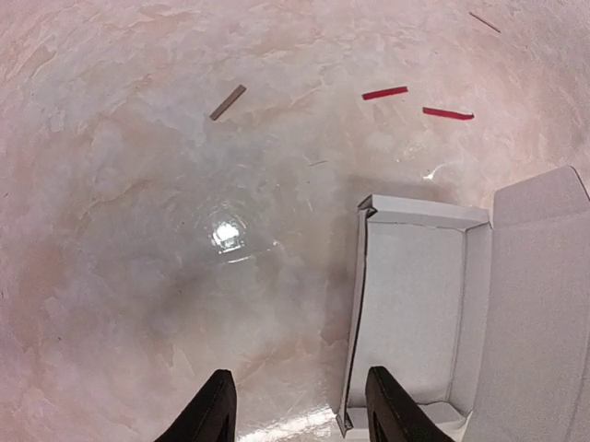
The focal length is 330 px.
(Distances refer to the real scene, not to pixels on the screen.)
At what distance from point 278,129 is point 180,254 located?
0.316 feet

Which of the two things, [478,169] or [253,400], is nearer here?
[253,400]

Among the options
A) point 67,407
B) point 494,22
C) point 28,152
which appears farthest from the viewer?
point 494,22

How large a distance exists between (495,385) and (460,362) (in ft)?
0.138

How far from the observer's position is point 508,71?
222mm

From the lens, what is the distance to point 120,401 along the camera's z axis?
0.541 feet

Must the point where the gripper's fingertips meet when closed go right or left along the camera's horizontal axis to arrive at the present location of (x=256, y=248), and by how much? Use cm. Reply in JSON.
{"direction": "left", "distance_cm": 2.4}

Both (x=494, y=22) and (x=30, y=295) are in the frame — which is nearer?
(x=30, y=295)

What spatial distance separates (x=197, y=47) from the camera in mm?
200

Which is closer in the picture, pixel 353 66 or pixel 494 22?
pixel 353 66

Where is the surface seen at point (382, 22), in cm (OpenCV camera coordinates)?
(6.7, -15.5, 21.5)

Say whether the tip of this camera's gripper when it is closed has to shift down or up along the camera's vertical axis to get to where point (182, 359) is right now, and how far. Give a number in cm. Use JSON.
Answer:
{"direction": "down", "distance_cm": 3.1}

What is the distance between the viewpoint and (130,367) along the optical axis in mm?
169

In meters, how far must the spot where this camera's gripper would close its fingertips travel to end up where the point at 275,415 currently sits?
0.104

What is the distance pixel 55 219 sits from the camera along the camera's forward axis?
0.578ft

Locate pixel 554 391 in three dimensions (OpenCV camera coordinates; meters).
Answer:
(0.116, 0.076, 0.099)

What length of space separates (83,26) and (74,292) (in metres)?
0.213

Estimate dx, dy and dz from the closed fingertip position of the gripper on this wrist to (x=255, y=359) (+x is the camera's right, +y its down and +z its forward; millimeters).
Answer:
(-25, 29, 82)

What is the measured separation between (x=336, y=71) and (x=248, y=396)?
216 millimetres

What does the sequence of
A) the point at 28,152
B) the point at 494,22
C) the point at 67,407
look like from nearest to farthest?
the point at 67,407 → the point at 28,152 → the point at 494,22

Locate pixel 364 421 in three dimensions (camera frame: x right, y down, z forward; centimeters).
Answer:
(4.1, 11.8, 16.5)

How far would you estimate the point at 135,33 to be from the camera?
0.198 meters

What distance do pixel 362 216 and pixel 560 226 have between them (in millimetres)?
111

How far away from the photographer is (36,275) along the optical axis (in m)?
0.170

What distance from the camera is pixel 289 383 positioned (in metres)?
0.176

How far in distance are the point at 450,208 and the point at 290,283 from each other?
103mm

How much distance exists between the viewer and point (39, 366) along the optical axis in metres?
0.161
